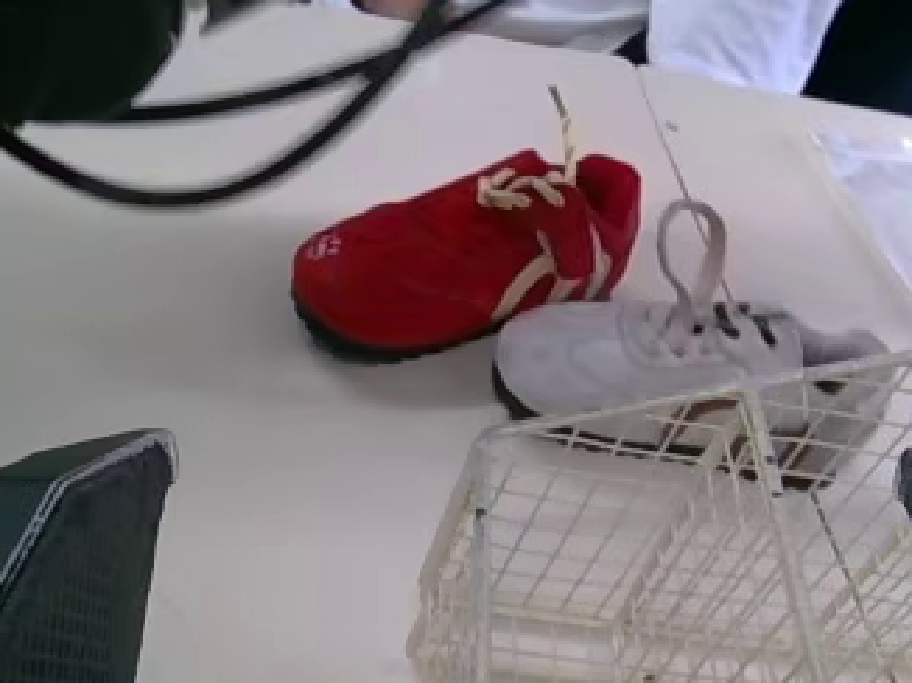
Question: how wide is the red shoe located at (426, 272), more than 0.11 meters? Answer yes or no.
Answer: no

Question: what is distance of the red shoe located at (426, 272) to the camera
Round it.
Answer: Along the camera's viewing axis, the red shoe located at (426, 272) is 16 inches out.

